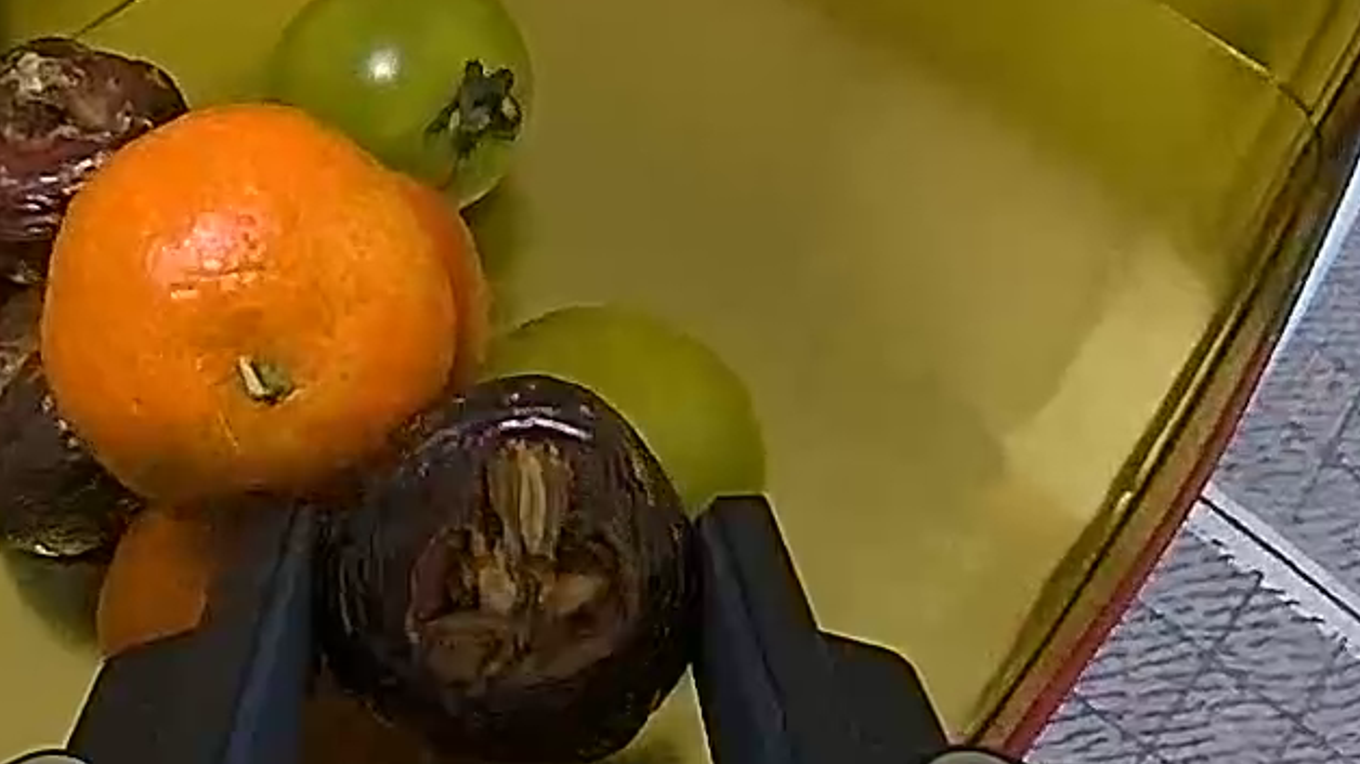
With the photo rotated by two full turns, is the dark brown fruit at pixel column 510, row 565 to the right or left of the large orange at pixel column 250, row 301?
right
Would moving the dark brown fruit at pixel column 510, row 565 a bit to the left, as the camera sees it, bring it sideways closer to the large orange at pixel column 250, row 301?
yes
